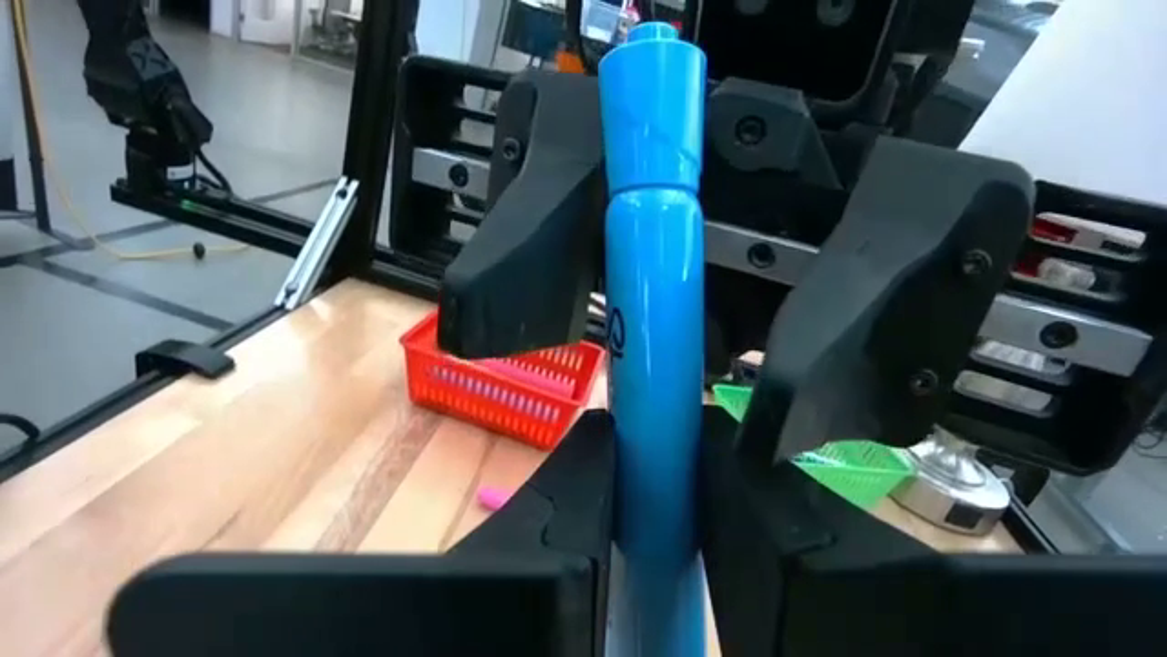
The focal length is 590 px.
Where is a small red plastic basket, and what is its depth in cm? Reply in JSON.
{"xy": [520, 395], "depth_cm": 45.4}
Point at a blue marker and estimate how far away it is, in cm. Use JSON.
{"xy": [653, 70], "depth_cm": 9.5}
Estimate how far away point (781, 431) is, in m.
0.077
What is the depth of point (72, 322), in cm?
172.2
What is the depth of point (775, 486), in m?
0.074
